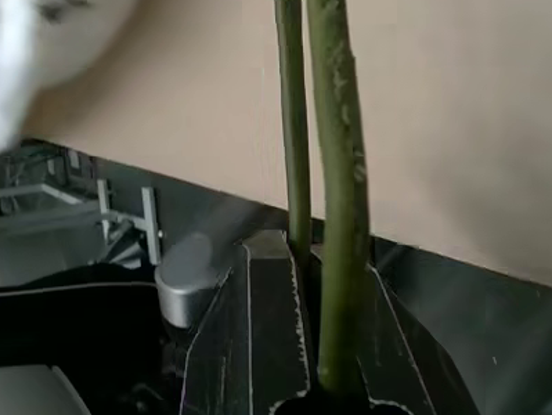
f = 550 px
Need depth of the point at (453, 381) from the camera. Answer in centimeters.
6.2 centimeters
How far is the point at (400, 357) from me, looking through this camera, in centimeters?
6.3 centimeters
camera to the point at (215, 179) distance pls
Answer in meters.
0.200 meters
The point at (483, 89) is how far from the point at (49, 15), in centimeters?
14.6 centimeters
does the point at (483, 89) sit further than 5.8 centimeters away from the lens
yep
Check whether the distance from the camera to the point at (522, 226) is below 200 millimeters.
yep
